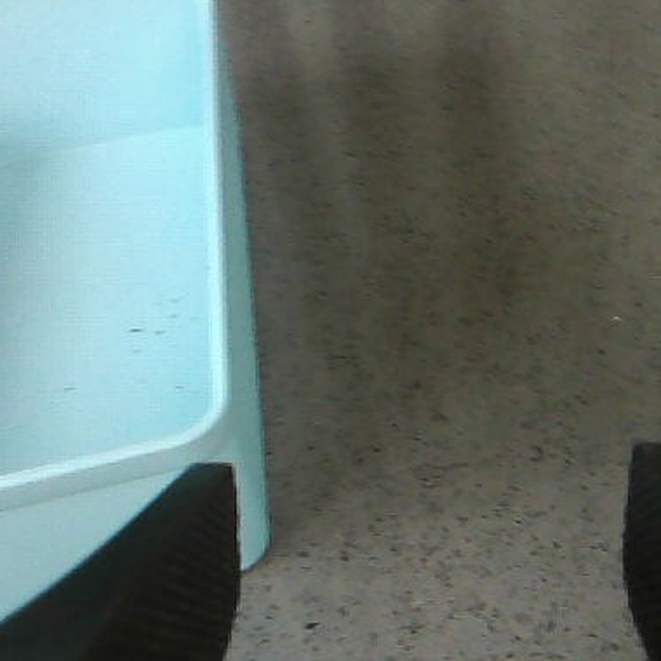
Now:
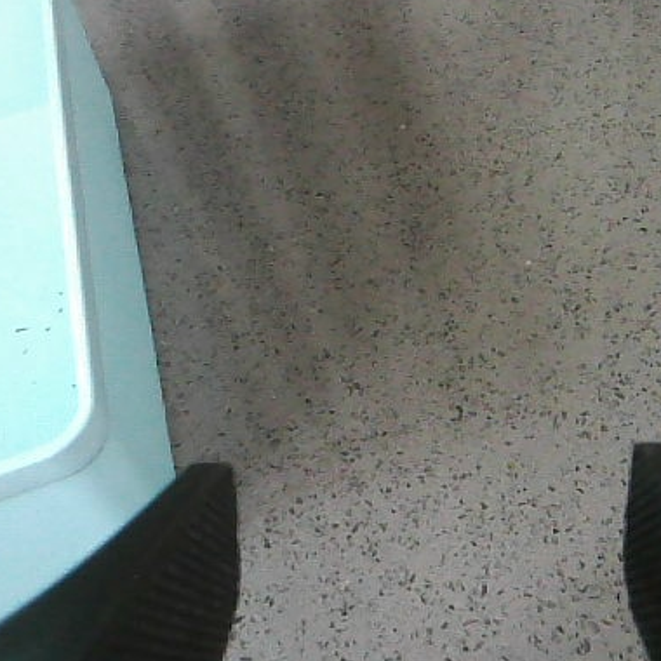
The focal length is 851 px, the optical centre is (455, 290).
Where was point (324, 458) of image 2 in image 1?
[406, 481]
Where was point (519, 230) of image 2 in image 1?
[611, 287]
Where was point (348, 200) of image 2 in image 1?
[449, 242]
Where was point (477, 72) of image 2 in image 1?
[581, 135]
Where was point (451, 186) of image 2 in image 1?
[548, 239]
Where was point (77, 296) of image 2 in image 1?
[213, 298]
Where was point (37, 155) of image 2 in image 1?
[167, 173]
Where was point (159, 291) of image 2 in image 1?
[266, 307]
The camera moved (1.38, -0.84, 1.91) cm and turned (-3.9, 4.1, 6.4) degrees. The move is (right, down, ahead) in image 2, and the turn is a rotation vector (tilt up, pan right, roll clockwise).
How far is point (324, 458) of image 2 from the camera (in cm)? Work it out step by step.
Same point in image 1: (406, 481)
Lens distortion: small
Corrected for the turn = (406, 481) rotated by (3.9, -4.1, -6.4) degrees = (364, 430)
Parallax in x = 364 - 324 = 40 px
Pixels from centre = 364 - 455 = -91 px
Depth = (focal length × move right - pixels from centre × move ahead) / parallax = (851 × 1.38 - (-91) × 1.91) / 40 = (1174.38 - (-173.81)) / 40 = 1348.19 / 40 = 33.7 cm
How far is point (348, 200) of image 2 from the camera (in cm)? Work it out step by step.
Same point in image 1: (449, 242)
Lens distortion: small
Corrected for the turn = (449, 242) rotated by (3.9, -4.1, -6.4) degrees = (379, 188)
Parallax in x = 379 - 348 = 31 px
Pixels from centre = 379 - 455 = -76 px
Depth = (focal length × move right - pixels from centre × move ahead) / parallax = (851 × 1.38 - (-76) × 1.91) / 31 = (1174.38 - (-145.16)) / 31 = 1319.54 / 31 = 42.6 cm
